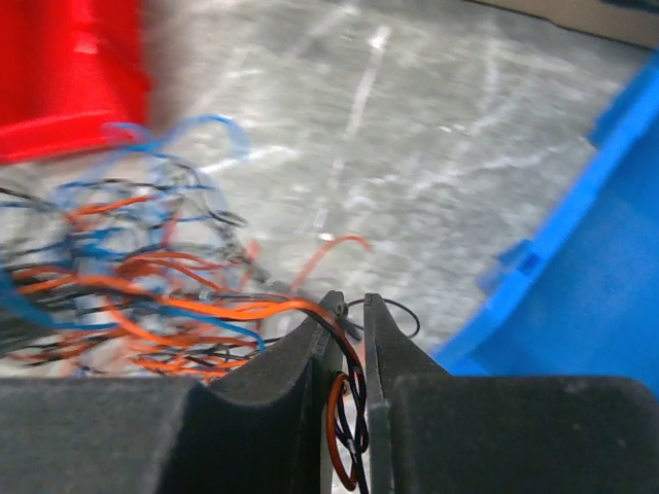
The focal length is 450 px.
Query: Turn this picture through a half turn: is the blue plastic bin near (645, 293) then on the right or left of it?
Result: left
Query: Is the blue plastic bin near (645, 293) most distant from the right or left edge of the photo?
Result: left
